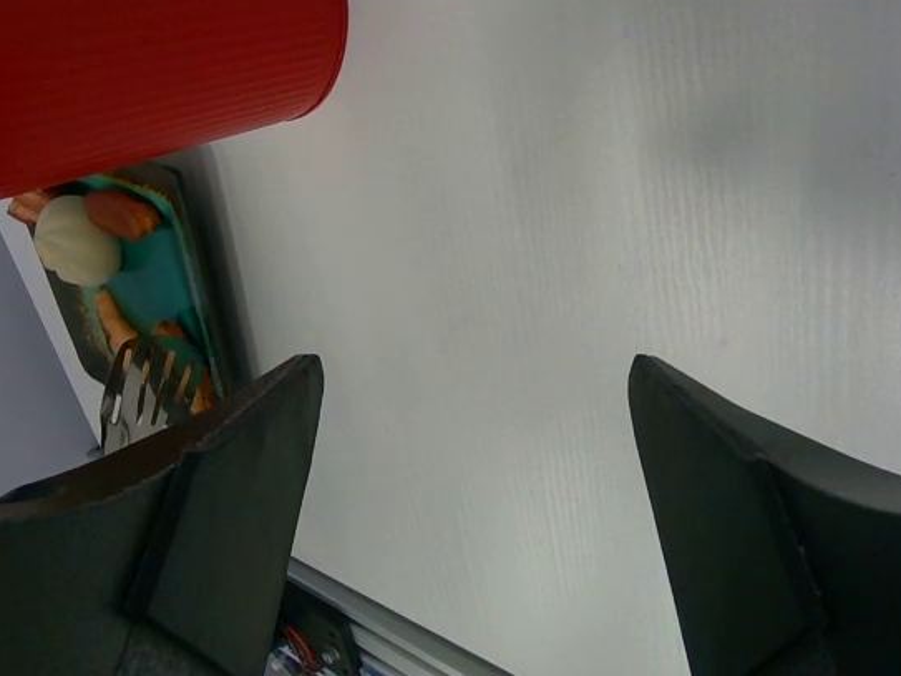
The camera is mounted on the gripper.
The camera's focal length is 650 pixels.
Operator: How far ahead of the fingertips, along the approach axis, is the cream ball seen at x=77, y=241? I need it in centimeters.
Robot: Around 19.2 centimeters.
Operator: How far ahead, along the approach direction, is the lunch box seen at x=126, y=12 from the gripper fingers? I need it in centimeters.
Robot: Around 9.2 centimeters.
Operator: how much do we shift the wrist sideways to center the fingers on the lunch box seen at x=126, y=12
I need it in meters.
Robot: Left: 0.096 meters.
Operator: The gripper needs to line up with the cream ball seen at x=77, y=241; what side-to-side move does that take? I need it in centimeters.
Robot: Left: 24.4 centimeters.
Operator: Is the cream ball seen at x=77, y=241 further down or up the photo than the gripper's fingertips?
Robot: Up.
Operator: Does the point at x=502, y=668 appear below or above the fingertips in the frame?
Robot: Below.
